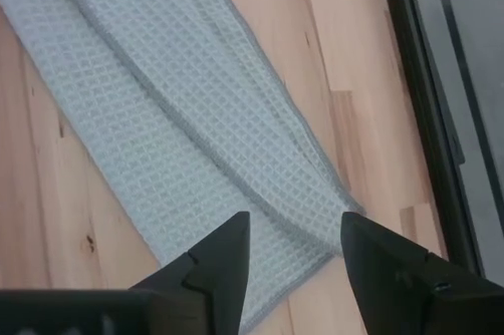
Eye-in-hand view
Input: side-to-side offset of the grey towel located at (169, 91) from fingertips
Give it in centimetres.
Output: Left: 8.1 centimetres
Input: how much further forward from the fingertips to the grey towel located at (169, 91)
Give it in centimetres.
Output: 14.6 centimetres
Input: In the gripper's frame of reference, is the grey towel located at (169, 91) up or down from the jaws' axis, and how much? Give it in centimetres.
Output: Up: 2.4 centimetres
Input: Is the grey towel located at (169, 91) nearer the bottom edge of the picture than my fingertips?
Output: No
